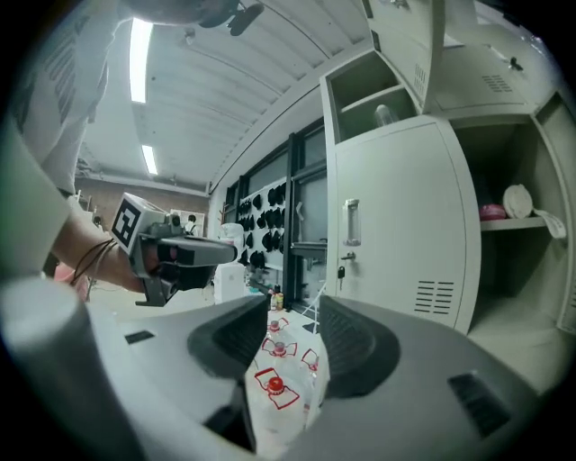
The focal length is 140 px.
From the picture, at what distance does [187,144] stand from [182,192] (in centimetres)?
202.6

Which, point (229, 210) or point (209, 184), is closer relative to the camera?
point (229, 210)

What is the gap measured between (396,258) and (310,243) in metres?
1.06

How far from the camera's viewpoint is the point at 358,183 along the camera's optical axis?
0.29m

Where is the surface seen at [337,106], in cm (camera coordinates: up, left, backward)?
(46.1, -17.0, -39.1)

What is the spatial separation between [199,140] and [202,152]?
38.3 centimetres

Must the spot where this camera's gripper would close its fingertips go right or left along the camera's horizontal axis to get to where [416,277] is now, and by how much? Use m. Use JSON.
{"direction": "right", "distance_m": 0.233}

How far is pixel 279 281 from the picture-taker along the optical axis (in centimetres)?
177.1

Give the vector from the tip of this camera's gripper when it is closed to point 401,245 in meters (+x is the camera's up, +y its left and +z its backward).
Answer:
(0.024, -0.214, -0.110)

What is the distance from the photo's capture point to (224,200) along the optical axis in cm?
353.8

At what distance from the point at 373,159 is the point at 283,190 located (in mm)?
1531

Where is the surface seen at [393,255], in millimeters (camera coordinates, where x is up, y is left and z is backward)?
(-49, -196, -226)

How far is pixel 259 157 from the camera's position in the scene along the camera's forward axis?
223.5 cm

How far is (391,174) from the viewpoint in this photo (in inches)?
9.29

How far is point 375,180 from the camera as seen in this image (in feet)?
0.86

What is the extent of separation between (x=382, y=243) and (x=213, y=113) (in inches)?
97.81

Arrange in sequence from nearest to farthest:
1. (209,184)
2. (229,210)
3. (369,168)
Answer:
(369,168)
(229,210)
(209,184)

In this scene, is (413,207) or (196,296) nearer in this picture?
(413,207)

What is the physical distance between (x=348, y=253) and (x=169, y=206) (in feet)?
15.81

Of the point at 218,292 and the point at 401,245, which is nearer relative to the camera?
the point at 401,245

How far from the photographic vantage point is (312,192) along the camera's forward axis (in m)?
1.43

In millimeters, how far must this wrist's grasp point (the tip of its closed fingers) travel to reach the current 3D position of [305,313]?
1440

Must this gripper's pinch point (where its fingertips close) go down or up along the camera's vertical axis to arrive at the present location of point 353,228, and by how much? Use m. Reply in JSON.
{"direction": "up", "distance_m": 0.057}

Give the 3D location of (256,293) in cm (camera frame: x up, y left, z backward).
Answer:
(-90.2, 51.3, -177.8)

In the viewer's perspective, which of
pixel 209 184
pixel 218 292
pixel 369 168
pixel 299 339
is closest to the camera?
pixel 369 168

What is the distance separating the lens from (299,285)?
1.57m

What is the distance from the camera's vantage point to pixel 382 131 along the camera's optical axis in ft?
0.81
